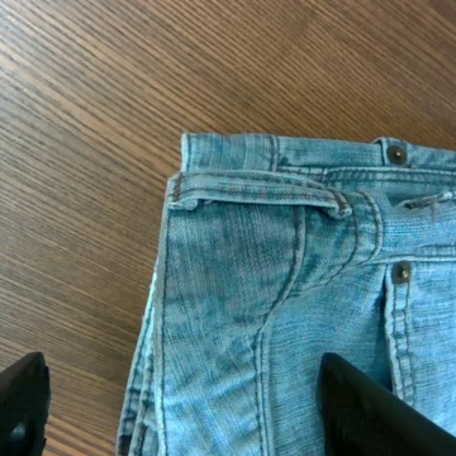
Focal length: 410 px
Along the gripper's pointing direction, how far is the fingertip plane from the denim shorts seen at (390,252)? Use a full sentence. The denim shorts seen at (390,252) lies ahead of the gripper tips, along the gripper axis, by 9.5 centimeters.
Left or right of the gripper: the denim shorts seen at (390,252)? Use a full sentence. Compared with the jaws, the denim shorts seen at (390,252) is off to the right.
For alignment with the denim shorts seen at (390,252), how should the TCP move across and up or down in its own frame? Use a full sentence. To center the denim shorts seen at (390,252) on the tool axis, the gripper moves 9.5 centimeters right and 2.1 centimeters down.
